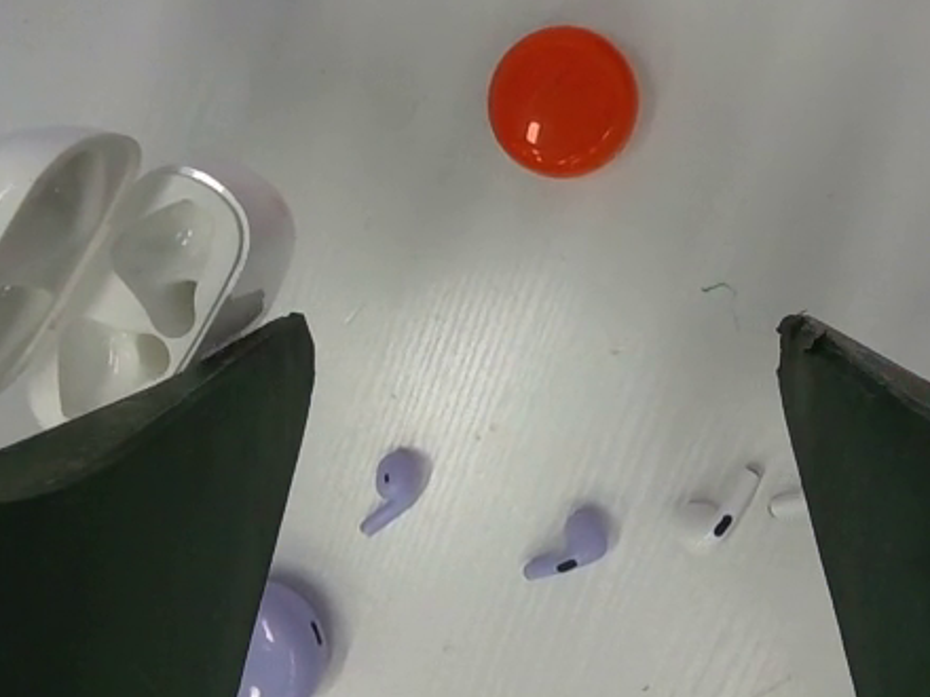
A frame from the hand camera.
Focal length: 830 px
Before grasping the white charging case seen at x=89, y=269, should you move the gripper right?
No.
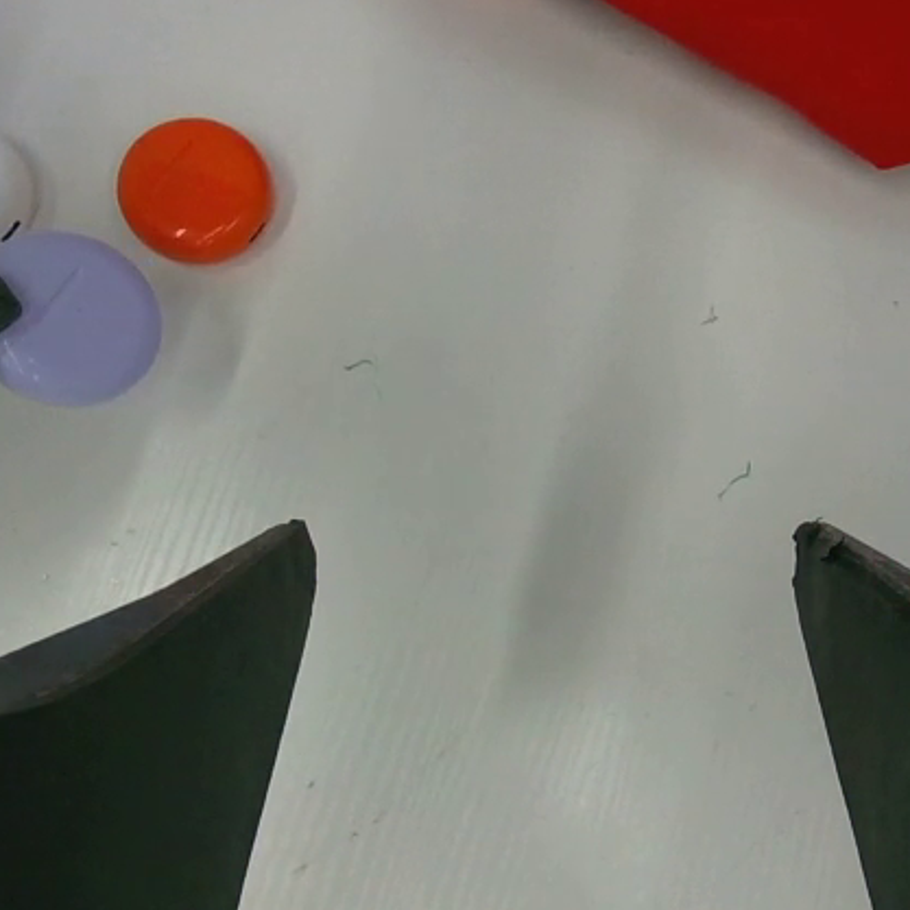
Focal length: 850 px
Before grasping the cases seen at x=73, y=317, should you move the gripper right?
No.
